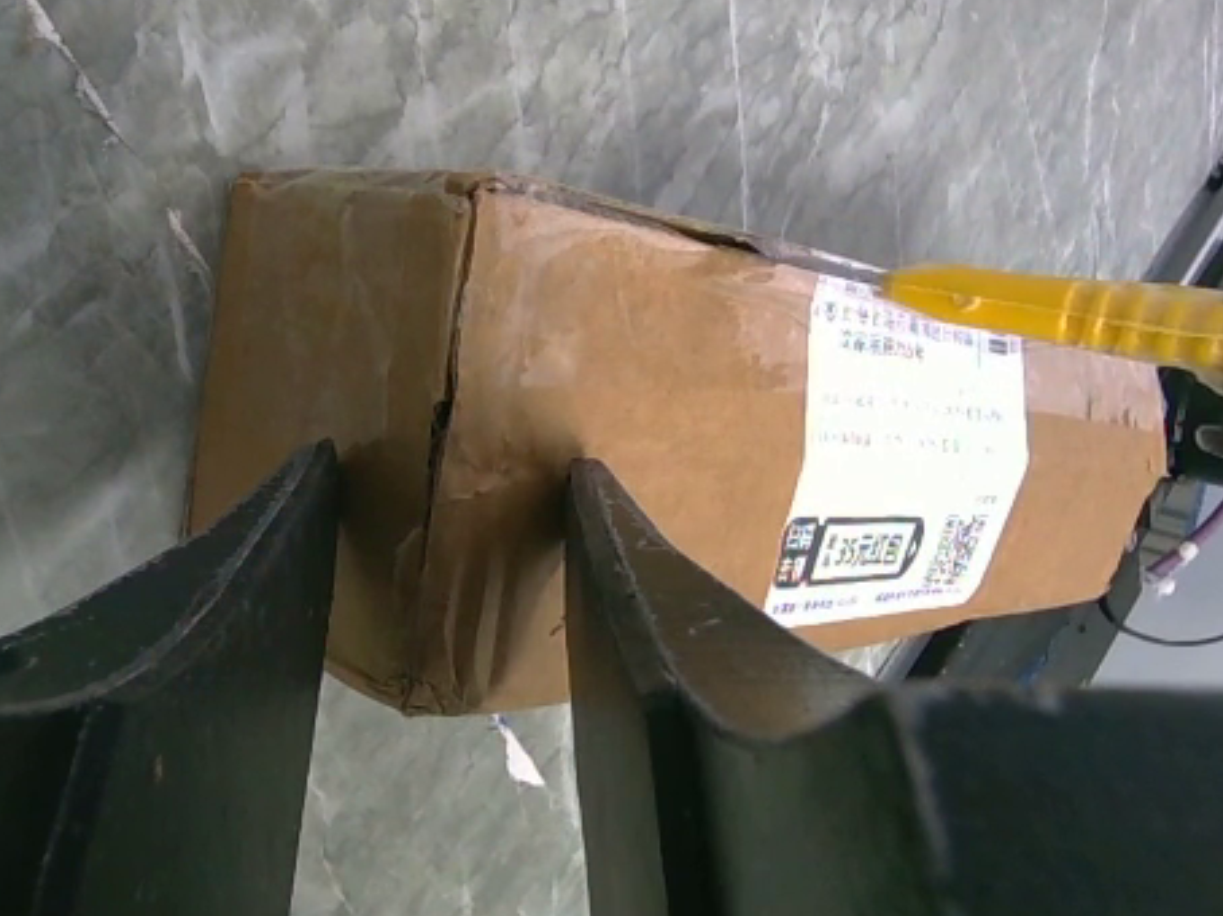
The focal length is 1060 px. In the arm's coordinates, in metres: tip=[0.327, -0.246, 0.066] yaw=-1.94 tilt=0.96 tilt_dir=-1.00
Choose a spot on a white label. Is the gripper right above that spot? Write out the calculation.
White label: pixel (917, 410)
Where the gripper would land: (450, 476)
Error right in the picture ≈ 0.096 m
Error up in the picture ≈ -0.001 m
Picture right, in the arm's axes = (cos(yaw), sin(yaw)) = (cos(-1.94), sin(-1.94)) = (-0.361, -0.933)
Picture up, in the arm's axes = (-sin(yaw), cos(yaw)) = (0.933, -0.361)
Move = error right * picture right + error up * picture up = 0.096 * (-0.361, -0.933) + (-0.001) * (0.933, -0.361) = (-0.036, -0.089) m
Target = tip + move = (0.327, -0.246) + (-0.036, -0.089) = (0.291, -0.335) m
Distance to move = sqrt((-0.036)^2 + (-0.089)^2) = 0.096 m
Lined up (within 0.02 m)? 0.096 >= 0.02, so no
